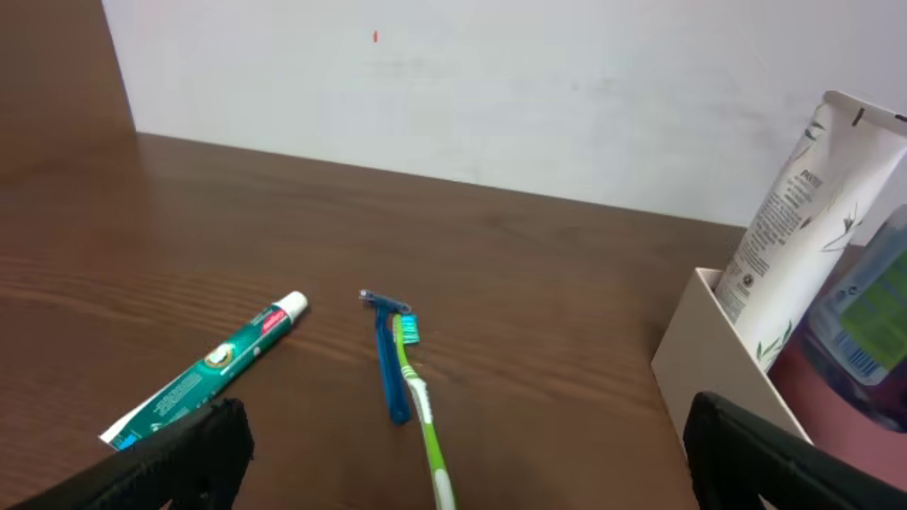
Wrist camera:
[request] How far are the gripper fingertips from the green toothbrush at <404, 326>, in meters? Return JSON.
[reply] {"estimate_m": 0.262}
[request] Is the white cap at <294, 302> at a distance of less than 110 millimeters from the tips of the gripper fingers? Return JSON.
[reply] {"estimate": false}
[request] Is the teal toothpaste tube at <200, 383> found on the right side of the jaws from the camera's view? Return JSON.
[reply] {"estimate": false}
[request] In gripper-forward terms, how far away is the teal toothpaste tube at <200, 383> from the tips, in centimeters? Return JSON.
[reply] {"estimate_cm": 14.8}
